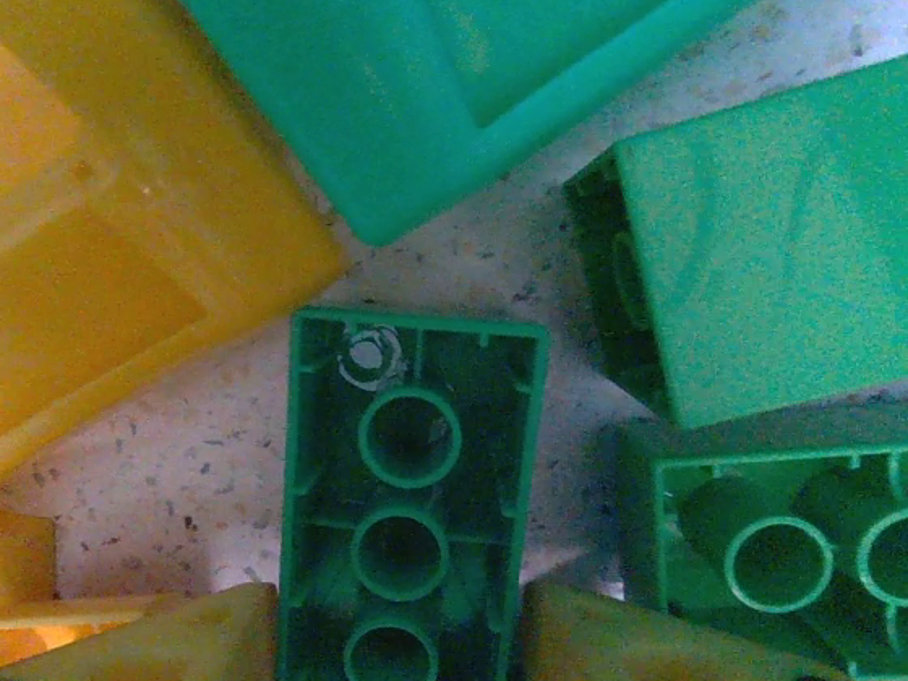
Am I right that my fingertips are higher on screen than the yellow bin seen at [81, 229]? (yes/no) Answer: no
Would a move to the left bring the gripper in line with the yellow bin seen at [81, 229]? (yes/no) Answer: yes
